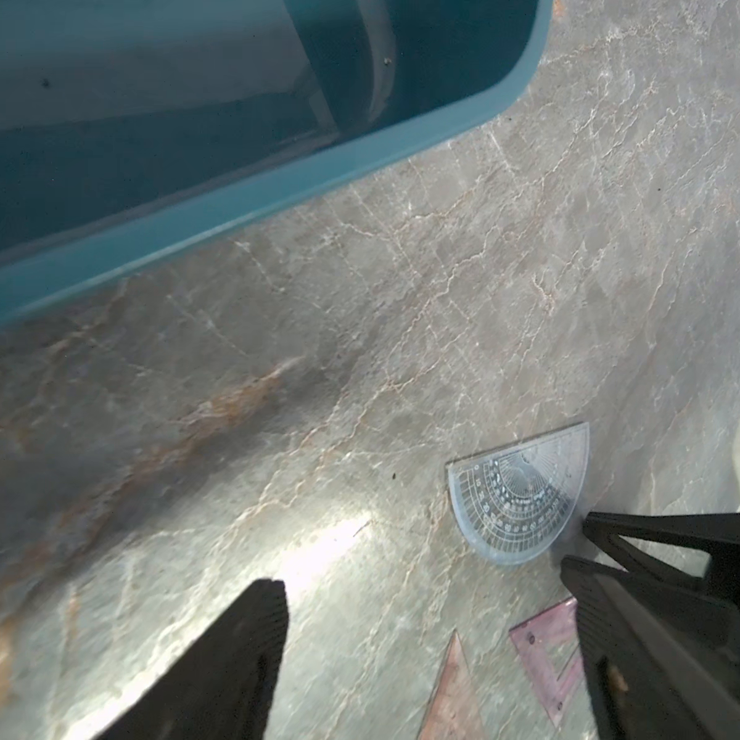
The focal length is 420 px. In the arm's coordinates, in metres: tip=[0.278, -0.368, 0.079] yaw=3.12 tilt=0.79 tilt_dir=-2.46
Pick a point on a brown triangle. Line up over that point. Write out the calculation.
Brown triangle: at (454, 715)
Where the gripper would land: (316, 523)
Error right in the picture ~ 0.064 m
Error up in the picture ~ -0.093 m
Picture right, in the arm's axes = (cos(yaw), sin(yaw)) = (cos(3.12), sin(3.12)) = (-1.000, 0.022)
Picture up, in the arm's axes = (-sin(yaw), cos(yaw)) = (-0.022, -1.000)
Move = error right * picture right + error up * picture up = 0.064 * (-1.000, 0.022) + (-0.093) * (-0.022, -1.000) = (-0.062, 0.094) m
Goal = tip + move = (0.278, -0.368) + (-0.062, 0.094) = (0.216, -0.274) m
Length of the move = sqrt((-0.062)**2 + 0.094**2) = 0.113 m
Already lined up (within 0.02 m)? 0.113 >= 0.02, so no
